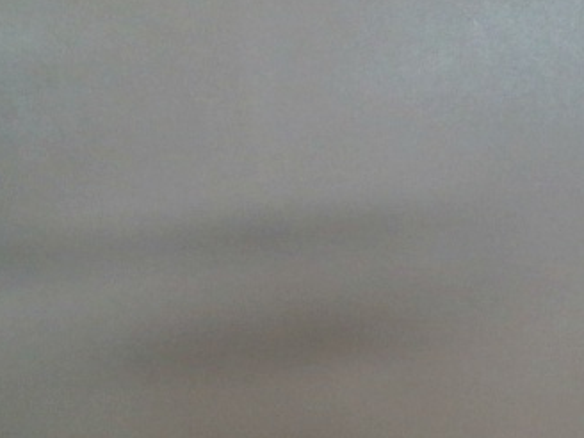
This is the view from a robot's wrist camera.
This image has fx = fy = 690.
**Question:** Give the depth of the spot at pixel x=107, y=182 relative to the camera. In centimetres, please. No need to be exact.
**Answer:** ~66cm

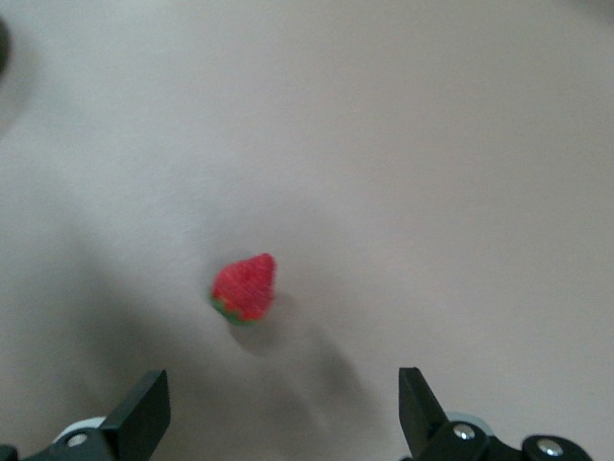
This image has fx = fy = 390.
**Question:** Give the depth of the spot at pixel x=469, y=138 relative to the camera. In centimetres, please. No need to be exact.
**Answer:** ~26cm

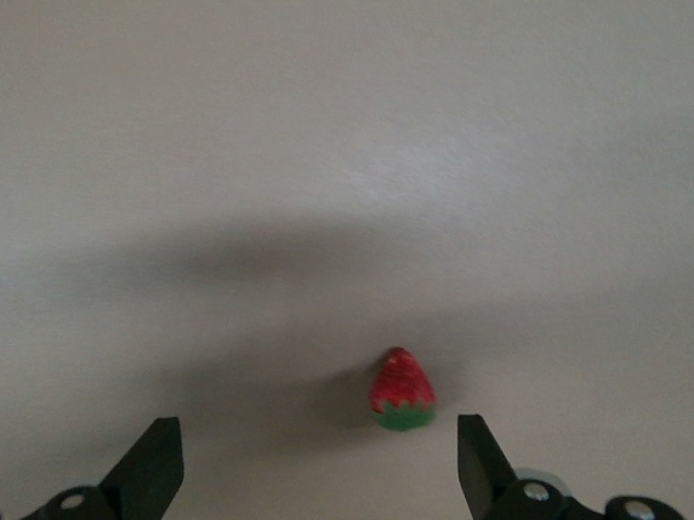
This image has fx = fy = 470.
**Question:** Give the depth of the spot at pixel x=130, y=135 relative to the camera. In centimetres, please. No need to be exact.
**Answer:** ~22cm

